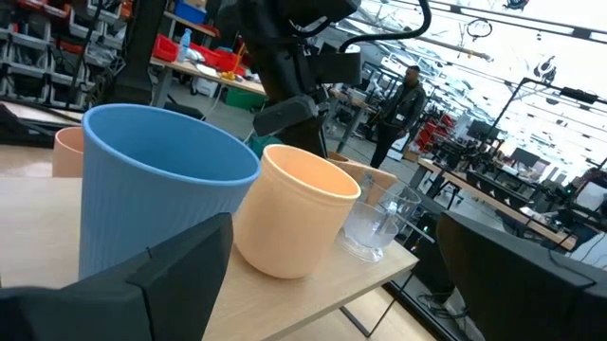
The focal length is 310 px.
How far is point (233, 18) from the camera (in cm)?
31.5
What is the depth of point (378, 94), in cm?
456.5
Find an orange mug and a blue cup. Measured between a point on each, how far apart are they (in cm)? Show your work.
Orange mug: pixel (68, 150), depth ≈ 32.2 cm
Blue cup: pixel (188, 157), depth ≈ 18.3 cm
Offset across the image ≈ 18.2 cm
Depth offset = 32.2 − 18.3 = 13.9 cm
Distance = √(offset across the image² + depth offset²) = √(18.2² + 13.9²) = 22.9 cm
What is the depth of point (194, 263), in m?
0.077
